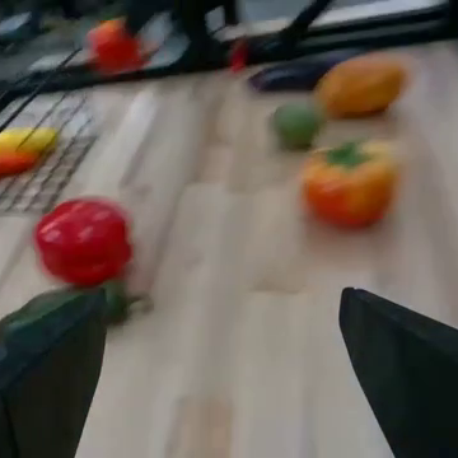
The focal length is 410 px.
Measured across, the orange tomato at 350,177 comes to 3 inches.
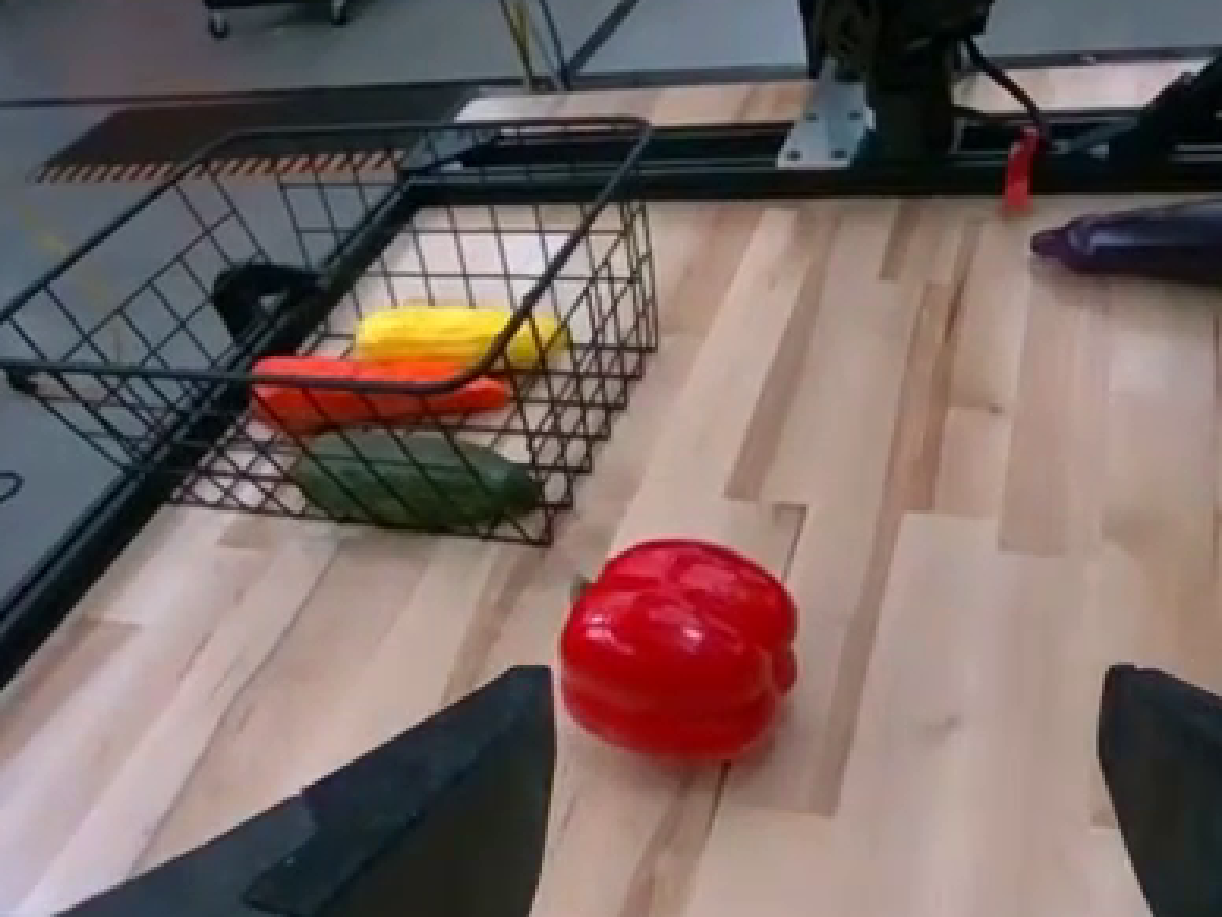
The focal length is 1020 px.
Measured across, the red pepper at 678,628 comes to 3 inches.
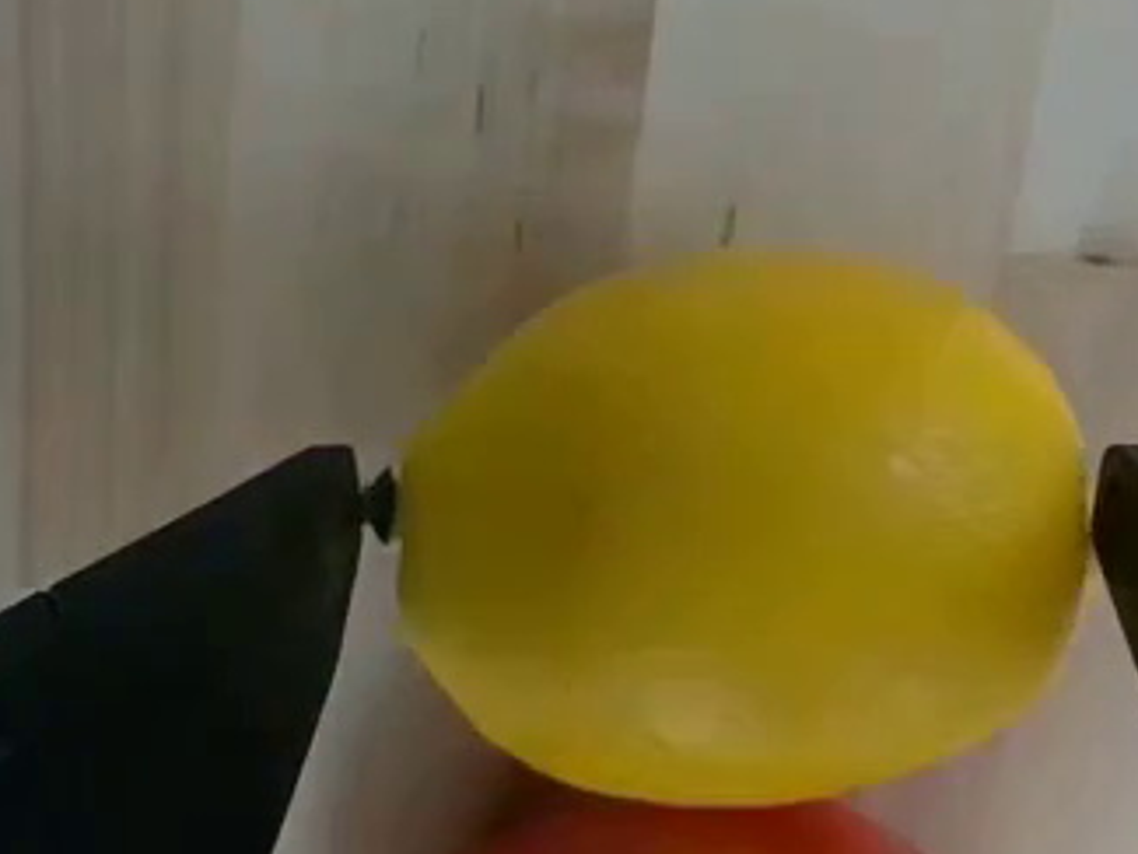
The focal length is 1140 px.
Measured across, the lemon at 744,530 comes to 2 inches.
